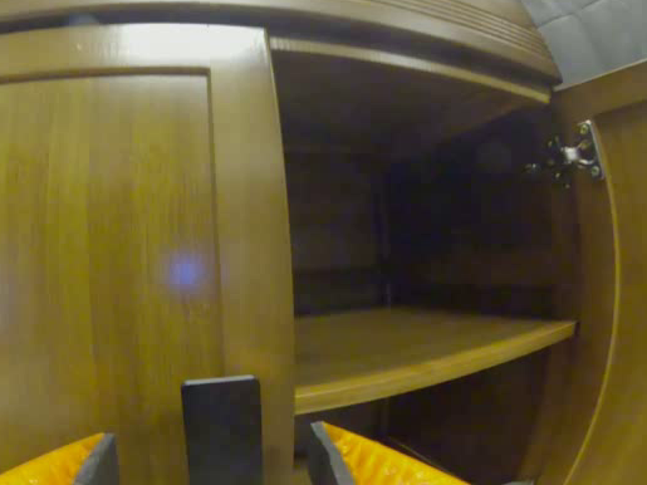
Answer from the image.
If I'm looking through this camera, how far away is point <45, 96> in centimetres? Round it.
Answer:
5
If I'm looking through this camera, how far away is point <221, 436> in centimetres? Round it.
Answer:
6
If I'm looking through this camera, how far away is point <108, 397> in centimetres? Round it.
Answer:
6
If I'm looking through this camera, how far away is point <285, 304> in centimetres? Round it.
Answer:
7
